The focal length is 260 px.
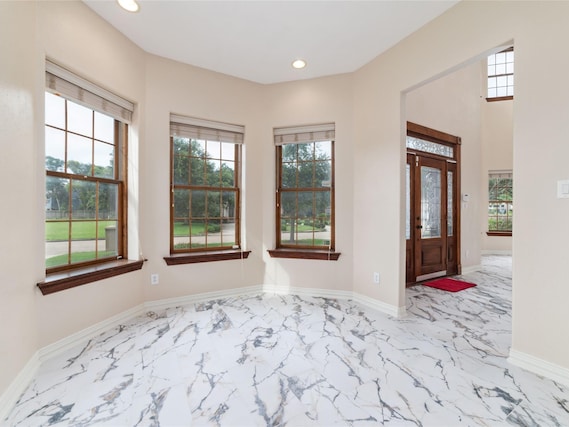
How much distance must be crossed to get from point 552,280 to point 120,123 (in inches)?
154

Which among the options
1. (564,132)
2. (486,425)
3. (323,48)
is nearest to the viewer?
(486,425)

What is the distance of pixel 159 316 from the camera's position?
2.74 metres

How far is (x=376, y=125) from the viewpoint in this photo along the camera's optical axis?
3.12 m

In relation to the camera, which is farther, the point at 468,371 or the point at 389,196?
the point at 389,196

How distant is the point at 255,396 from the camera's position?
1.59 metres

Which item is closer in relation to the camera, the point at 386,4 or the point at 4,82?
the point at 4,82

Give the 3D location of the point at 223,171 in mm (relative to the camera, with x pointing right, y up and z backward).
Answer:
(-811, 554, -3441)

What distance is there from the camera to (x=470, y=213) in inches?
193

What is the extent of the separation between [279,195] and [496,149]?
6.35 m

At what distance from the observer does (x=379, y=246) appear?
3.09 m

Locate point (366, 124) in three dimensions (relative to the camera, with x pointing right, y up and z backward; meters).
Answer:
(0.98, 1.07, -3.23)

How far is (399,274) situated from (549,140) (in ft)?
5.37

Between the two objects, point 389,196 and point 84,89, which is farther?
point 389,196

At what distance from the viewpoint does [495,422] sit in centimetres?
146

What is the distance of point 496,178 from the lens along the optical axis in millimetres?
6929

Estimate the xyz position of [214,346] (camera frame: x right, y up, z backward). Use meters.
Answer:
(-0.59, -1.10, -2.16)

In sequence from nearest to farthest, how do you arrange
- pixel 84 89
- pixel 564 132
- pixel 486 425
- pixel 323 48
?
pixel 486 425
pixel 564 132
pixel 84 89
pixel 323 48

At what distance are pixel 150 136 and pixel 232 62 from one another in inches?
50.7

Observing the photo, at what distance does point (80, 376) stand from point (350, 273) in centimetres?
281

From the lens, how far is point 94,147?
8.05 ft

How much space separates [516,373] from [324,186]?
2.46 m

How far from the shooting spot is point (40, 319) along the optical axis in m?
1.87
